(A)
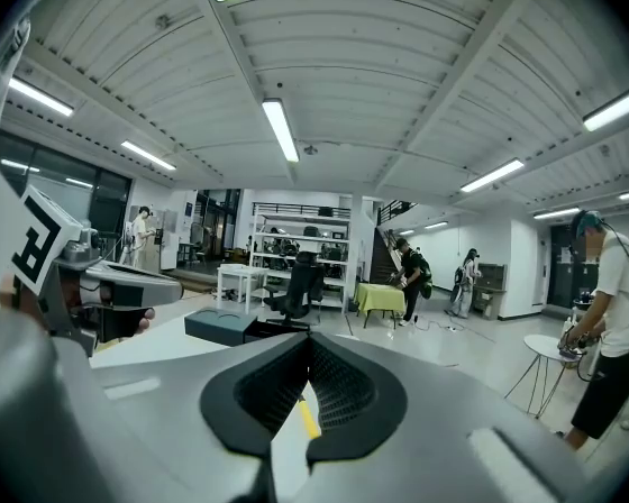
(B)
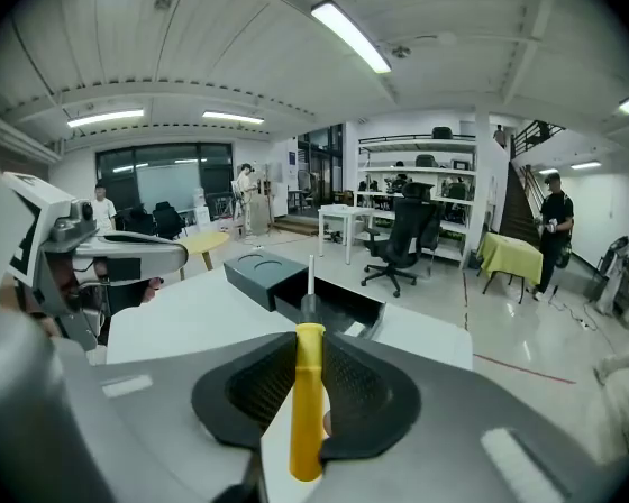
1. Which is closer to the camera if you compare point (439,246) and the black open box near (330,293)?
The black open box near (330,293).
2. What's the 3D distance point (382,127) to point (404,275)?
7.34m.
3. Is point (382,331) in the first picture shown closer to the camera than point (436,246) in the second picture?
Nope.
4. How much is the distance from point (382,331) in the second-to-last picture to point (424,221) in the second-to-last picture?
3.85m.
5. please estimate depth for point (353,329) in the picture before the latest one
2.53m.
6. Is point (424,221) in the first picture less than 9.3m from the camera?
Yep.
